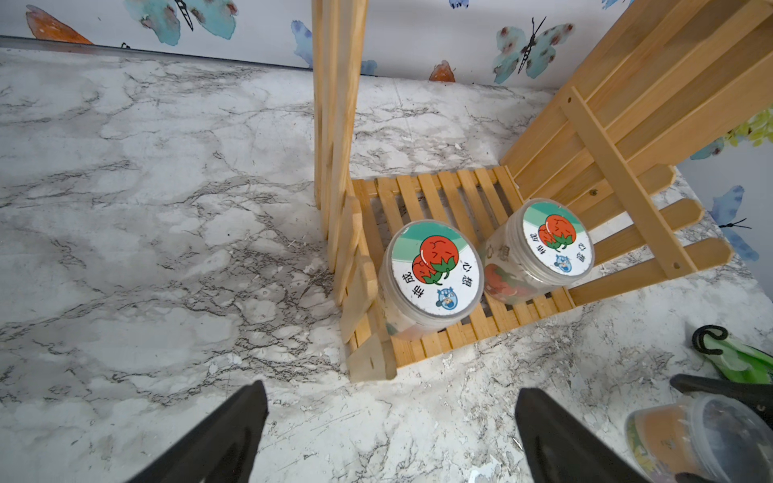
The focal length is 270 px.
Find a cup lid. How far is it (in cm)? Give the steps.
Position in the image: (436, 262)
Edges: (429, 220), (443, 318)
Size in the image = √((443 - 429)² + (318 - 220)²) = 99 px
True size ≈ 7.6 cm
Distance = focal length · true size / size in the image = 270 · 7.6 / 99 = 20.7 cm
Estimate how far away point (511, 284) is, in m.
0.280
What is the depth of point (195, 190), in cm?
30.2
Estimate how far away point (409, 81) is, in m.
0.470
